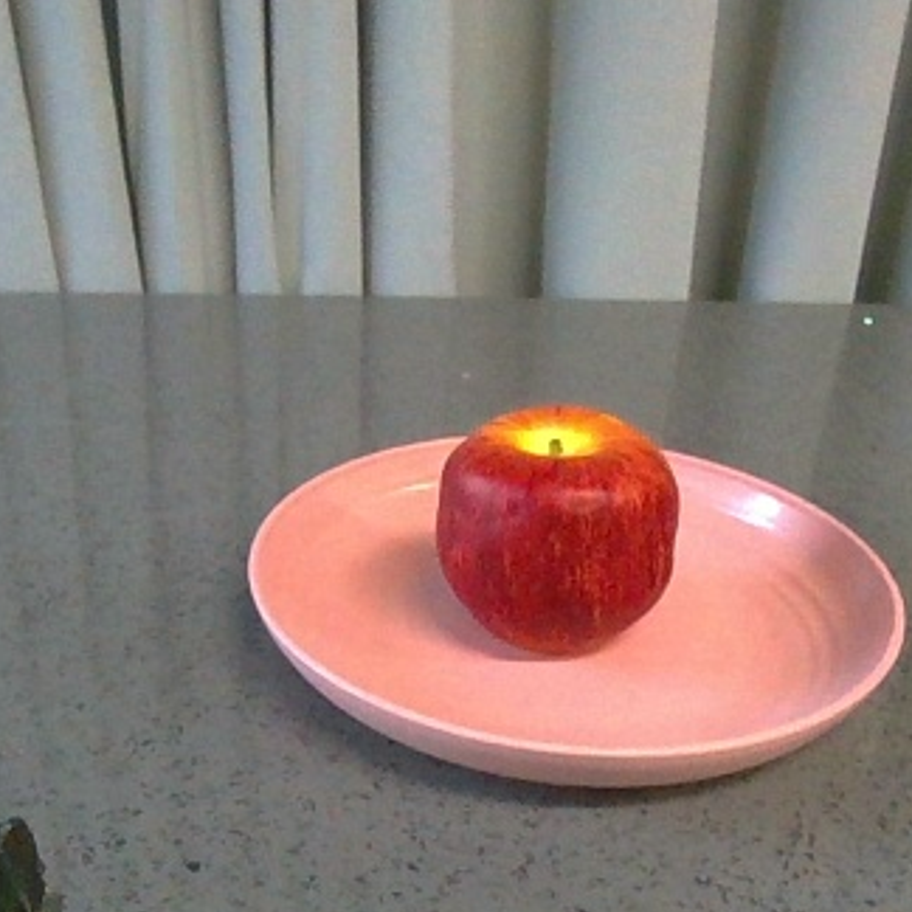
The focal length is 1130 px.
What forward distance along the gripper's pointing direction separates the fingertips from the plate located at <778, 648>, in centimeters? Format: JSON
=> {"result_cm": 21.2}
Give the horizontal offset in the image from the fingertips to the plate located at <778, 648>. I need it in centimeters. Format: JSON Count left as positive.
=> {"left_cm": -10.9}
